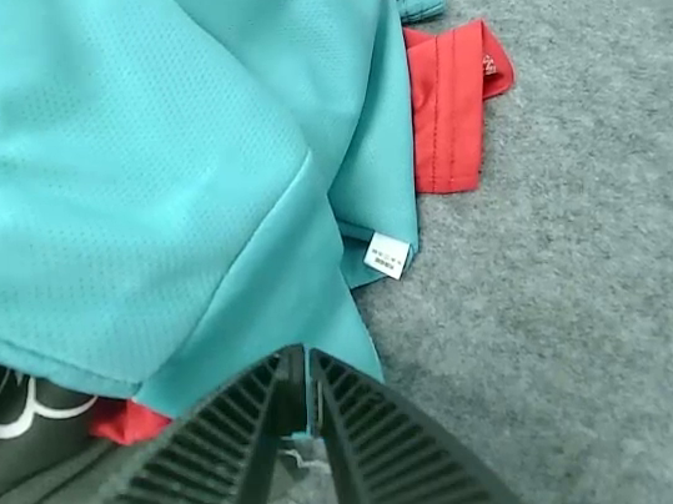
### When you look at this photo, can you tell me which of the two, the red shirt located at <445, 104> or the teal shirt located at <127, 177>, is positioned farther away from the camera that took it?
the red shirt

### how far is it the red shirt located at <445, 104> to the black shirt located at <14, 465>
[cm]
18 cm

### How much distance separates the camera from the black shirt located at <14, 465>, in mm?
138 mm

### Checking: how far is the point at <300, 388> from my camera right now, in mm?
122 mm

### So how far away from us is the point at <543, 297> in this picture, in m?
0.20 m

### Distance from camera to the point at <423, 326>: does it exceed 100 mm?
yes

